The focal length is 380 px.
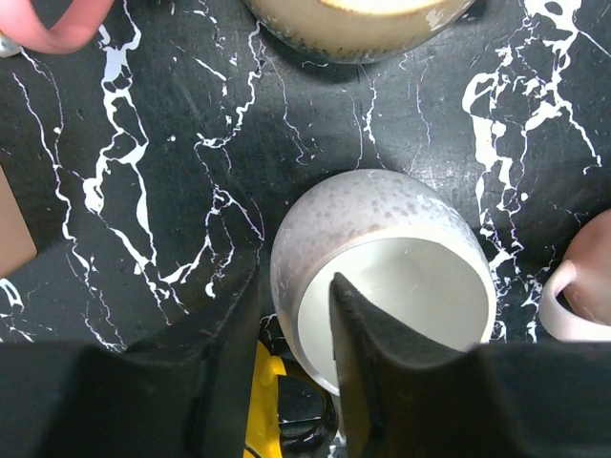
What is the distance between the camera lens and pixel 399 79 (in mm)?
190

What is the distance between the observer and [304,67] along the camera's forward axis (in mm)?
188

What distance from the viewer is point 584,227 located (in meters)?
0.213

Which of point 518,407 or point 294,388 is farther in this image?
point 294,388

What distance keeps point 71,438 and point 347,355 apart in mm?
66

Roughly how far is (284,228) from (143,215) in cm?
9.9

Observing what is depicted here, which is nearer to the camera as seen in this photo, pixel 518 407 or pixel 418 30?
pixel 518 407

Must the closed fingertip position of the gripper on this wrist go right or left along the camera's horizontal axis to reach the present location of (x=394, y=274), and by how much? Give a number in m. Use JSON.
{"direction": "right", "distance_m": 0.056}

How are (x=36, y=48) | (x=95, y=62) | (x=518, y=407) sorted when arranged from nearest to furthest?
(x=518, y=407), (x=36, y=48), (x=95, y=62)

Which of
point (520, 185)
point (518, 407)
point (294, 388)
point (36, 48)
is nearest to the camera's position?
point (518, 407)

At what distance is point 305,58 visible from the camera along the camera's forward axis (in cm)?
18.6

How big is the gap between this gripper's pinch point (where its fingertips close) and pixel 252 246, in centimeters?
7.7

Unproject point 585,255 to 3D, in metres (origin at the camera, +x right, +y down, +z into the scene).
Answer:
(0.157, 0.013, 0.202)

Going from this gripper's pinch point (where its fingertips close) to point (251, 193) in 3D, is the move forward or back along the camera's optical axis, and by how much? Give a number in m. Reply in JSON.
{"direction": "forward", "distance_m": 0.061}

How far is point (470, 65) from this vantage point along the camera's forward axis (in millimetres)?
188

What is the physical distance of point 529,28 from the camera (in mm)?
182

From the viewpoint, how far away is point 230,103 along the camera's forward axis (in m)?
0.193

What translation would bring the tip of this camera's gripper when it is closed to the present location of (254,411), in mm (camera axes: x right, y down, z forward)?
(-19, 68, 30)

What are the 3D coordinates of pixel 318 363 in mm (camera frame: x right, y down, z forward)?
(8, 53, 150)

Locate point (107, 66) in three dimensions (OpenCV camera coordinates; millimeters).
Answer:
(-96, -83, 186)

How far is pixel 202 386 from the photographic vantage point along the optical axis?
6.3 centimetres

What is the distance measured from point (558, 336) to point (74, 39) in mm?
227

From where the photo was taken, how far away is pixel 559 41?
0.185 m

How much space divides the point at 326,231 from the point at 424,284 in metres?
0.081

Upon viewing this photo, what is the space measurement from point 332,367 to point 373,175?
3.32 inches

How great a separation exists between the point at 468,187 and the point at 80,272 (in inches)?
9.22

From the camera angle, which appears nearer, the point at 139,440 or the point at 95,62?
the point at 139,440
